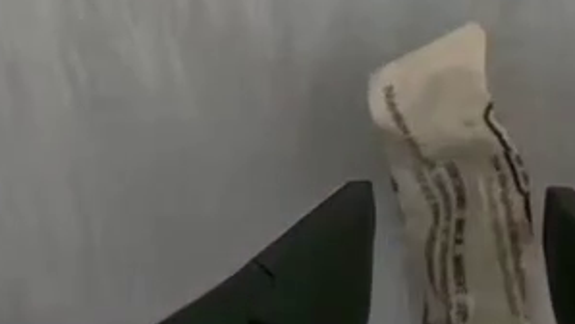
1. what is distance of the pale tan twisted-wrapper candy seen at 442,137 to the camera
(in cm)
10.4
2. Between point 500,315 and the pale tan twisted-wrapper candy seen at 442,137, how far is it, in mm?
33
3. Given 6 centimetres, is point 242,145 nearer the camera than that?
no
